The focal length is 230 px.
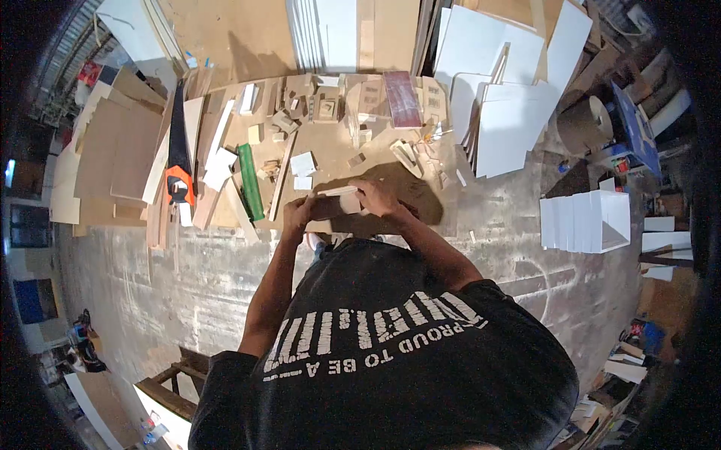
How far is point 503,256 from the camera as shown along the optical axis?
56.39 inches

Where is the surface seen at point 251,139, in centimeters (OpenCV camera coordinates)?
(-34.0, -25.7, 66.0)

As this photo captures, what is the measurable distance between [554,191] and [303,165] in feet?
6.528

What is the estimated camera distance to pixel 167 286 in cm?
150.3

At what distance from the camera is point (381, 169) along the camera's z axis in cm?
65.6

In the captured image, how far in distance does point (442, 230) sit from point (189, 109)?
3.113 ft

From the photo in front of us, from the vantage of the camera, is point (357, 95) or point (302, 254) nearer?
point (357, 95)

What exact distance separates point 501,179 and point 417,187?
1.210 m

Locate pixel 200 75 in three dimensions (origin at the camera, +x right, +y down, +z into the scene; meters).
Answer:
(-0.645, -0.591, 0.648)

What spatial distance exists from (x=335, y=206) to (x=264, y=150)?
0.293 m

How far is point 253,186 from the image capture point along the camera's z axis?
25.76 inches

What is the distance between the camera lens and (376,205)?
53.9 cm

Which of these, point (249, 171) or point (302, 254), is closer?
point (249, 171)

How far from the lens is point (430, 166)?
0.657m

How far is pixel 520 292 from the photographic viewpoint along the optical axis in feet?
4.796

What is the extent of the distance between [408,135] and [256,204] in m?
0.506

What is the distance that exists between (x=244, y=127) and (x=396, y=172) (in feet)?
1.696

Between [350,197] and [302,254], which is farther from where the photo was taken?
[302,254]

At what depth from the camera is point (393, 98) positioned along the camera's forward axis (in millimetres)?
632

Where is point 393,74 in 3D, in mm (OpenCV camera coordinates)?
(119, -472, 641)

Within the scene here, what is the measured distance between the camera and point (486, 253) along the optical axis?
143.4 centimetres
